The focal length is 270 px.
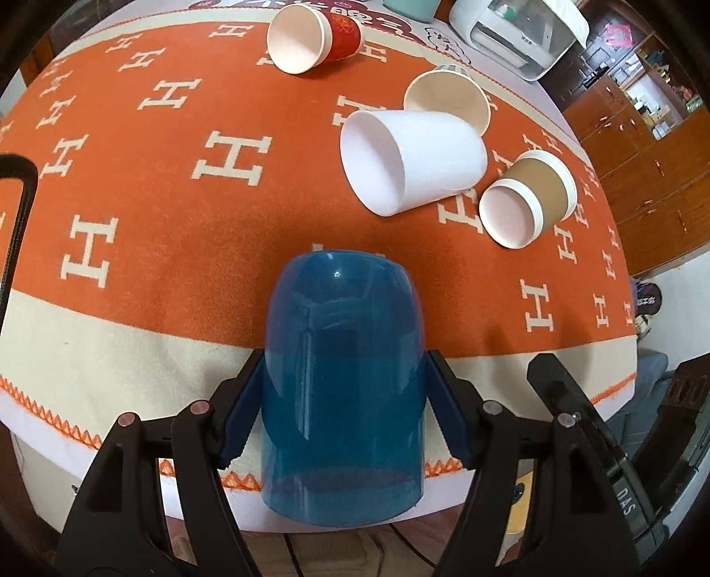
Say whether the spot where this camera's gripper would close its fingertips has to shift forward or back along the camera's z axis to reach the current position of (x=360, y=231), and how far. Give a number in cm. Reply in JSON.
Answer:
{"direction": "forward", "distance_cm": 4.1}

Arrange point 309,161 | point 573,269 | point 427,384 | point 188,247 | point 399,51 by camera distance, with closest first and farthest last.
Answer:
1. point 427,384
2. point 188,247
3. point 309,161
4. point 573,269
5. point 399,51

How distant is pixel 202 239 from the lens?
0.14 m

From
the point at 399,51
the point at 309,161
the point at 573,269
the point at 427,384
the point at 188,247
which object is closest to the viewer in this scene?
the point at 427,384

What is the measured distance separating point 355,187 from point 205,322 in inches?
5.00

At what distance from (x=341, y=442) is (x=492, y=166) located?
0.28 meters

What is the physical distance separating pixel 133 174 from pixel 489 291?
0.907 ft

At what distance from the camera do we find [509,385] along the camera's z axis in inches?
6.80

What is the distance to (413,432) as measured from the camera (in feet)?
0.30

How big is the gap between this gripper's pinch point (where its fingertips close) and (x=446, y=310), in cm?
8.0

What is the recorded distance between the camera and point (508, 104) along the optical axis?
0.33 meters

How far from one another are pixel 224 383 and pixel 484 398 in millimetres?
168

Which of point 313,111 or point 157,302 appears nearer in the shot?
point 157,302

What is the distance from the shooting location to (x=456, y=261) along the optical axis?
188 millimetres

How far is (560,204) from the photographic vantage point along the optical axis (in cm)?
17.4

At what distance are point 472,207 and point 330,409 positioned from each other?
200 mm

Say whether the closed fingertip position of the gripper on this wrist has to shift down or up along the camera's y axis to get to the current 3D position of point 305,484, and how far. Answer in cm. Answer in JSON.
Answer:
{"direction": "down", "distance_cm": 4.0}

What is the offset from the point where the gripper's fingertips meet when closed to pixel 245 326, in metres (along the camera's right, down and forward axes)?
(-0.054, -0.009, 0.005)

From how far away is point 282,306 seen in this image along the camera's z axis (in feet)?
0.33

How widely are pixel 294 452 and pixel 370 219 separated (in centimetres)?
14.3

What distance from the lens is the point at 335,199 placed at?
6.83 inches

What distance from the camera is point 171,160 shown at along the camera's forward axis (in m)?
0.15

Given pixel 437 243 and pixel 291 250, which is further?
pixel 437 243

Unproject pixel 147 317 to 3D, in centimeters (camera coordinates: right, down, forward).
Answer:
(-11.1, 2.2, 12.0)

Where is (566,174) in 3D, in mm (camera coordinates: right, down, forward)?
(194, -92, 172)

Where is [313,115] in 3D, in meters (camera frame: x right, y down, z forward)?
(-0.029, -0.131, 0.191)

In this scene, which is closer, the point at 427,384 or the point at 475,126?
the point at 427,384
